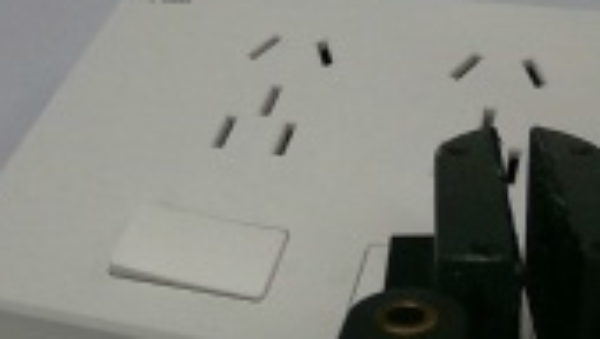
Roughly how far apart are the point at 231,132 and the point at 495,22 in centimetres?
5.8

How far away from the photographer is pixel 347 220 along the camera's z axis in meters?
0.14

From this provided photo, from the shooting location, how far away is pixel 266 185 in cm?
14.4

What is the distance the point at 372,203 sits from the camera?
136 mm

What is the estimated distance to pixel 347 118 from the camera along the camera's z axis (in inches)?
5.86

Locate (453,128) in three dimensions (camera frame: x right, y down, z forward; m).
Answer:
(0.029, -0.008, 0.141)

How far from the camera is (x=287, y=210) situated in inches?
5.48

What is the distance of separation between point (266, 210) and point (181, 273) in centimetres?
1.8

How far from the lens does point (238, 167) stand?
0.15 metres

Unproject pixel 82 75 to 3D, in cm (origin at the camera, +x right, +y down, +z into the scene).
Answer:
(-4.5, -2.0, 17.5)

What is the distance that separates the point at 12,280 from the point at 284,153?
52 mm

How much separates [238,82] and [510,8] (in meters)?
0.06

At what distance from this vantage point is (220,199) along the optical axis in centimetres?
14.5

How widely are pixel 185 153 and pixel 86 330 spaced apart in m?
0.04

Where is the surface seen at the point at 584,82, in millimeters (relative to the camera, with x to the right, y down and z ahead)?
(54, -17, 140)

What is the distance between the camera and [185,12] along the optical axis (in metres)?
0.18

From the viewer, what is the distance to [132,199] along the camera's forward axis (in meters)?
0.15

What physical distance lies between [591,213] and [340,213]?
0.06 m
